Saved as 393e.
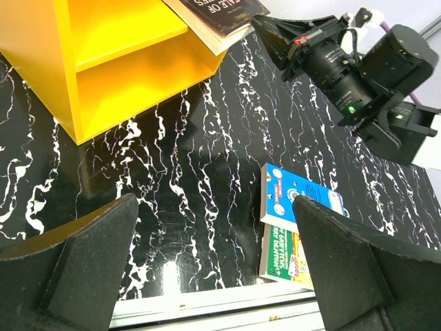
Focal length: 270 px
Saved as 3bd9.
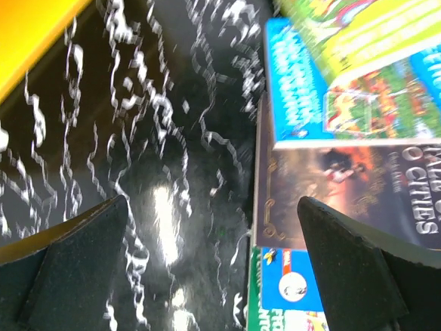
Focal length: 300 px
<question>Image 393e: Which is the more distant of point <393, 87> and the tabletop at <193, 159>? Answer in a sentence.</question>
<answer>The tabletop at <193, 159> is the more distant one.</answer>
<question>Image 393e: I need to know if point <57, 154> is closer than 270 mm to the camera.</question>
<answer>no</answer>
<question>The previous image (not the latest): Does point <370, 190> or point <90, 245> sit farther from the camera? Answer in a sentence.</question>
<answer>Point <370, 190>, it's more distant.</answer>
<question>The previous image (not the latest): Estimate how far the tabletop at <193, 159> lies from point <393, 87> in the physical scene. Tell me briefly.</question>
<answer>343 mm</answer>
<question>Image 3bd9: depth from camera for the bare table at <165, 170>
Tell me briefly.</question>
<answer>About 315 mm.</answer>
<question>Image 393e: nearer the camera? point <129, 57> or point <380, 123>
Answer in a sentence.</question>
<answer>Pretty sure it's point <380, 123>.</answer>
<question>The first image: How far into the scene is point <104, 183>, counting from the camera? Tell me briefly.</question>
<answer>Close to 447 mm.</answer>
